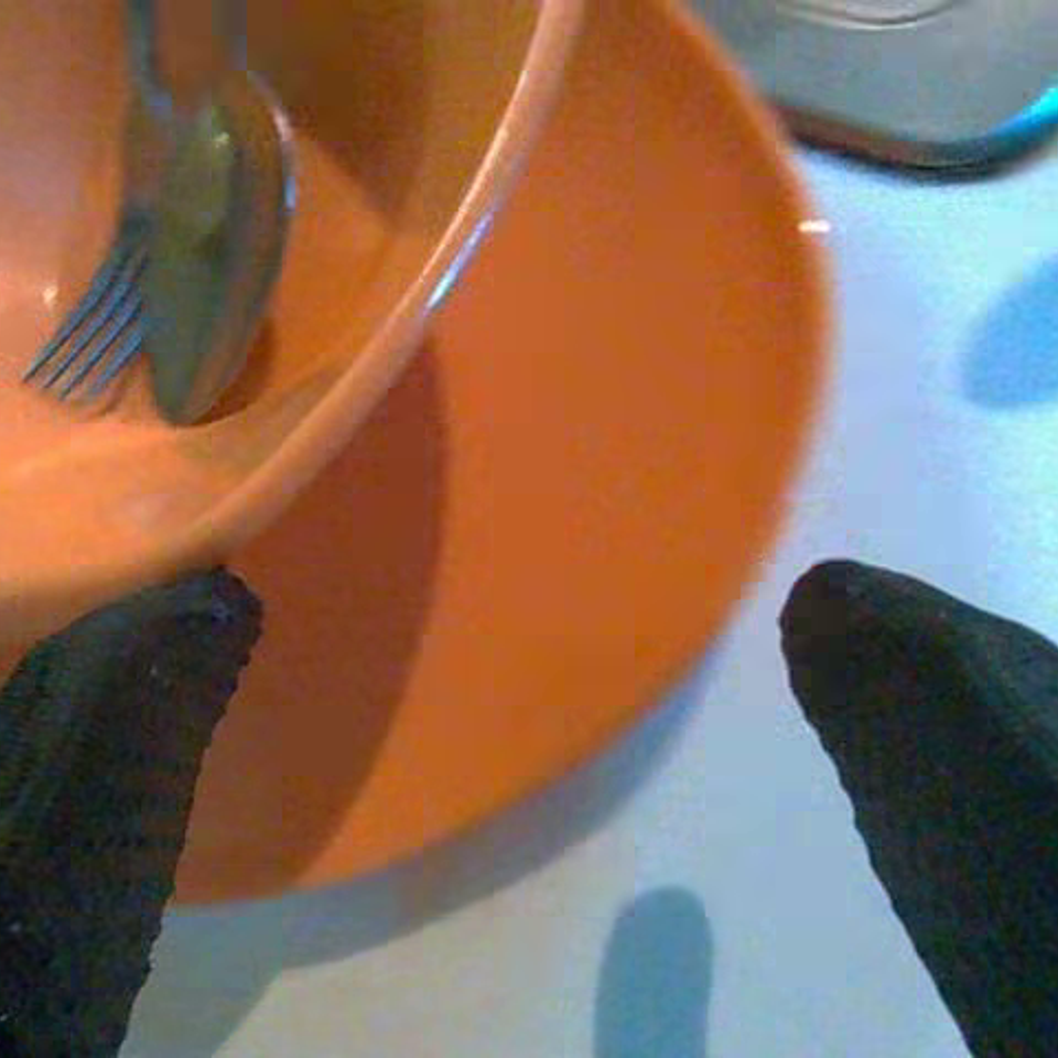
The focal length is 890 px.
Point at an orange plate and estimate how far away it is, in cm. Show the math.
Location: (543, 523)
Endpoints: (288, 887), (772, 132)
Size in pixels = sqrt((772 - 288)^2 + (887 - 132)^2) = 897 px
Physical size ≈ 14.9 cm
Distance = focal length * physical size / size in pixels = 890 * 14.9 / 897 = 14.8 cm
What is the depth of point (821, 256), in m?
0.14
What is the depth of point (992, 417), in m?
0.14
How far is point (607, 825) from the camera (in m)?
0.15
